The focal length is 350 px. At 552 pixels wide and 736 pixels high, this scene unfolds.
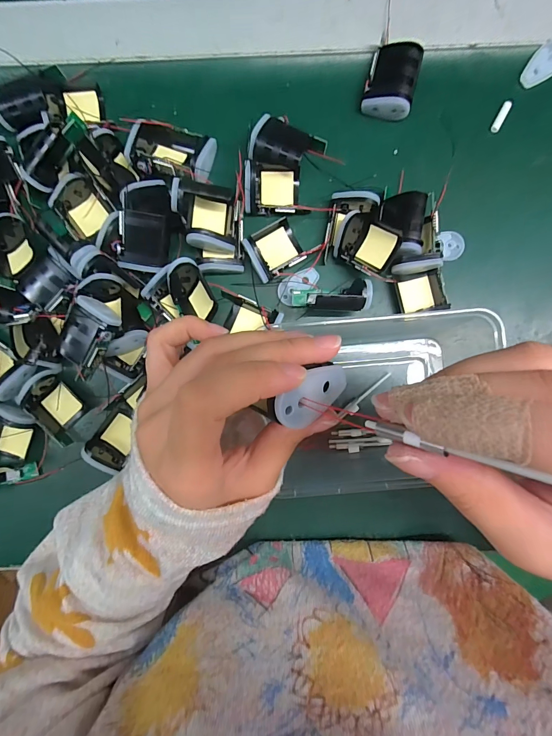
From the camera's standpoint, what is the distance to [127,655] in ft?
0.779

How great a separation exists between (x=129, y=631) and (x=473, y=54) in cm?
48.1

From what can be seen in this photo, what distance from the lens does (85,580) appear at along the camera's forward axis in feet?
0.681

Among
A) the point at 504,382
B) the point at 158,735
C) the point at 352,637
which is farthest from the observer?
the point at 352,637

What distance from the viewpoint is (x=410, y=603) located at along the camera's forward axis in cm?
22.6

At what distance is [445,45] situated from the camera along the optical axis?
27.6 cm

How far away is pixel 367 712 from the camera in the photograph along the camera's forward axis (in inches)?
6.69

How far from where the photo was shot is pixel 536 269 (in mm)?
283

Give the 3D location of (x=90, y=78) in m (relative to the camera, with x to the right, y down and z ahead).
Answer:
(-0.145, -0.227, 0.279)

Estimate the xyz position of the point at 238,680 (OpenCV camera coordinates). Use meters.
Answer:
(-0.020, 0.164, 0.186)

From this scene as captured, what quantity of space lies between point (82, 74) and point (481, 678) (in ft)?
1.558

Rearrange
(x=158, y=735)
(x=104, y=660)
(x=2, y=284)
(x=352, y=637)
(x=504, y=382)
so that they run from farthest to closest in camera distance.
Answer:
1. (x=2, y=284)
2. (x=104, y=660)
3. (x=352, y=637)
4. (x=158, y=735)
5. (x=504, y=382)

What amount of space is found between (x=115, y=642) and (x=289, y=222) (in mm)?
317

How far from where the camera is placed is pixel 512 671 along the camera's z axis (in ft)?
0.607

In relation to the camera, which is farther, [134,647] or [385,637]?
[134,647]

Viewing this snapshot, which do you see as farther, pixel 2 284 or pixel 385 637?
pixel 2 284

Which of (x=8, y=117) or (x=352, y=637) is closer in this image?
(x=352, y=637)

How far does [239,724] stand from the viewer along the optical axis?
6.60 inches

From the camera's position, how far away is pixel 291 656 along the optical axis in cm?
19.8

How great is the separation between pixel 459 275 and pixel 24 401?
13.78 inches

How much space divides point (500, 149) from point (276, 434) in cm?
29.7

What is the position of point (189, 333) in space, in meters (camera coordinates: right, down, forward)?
(-0.041, -0.016, 0.168)

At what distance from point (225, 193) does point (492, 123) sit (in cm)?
21.9
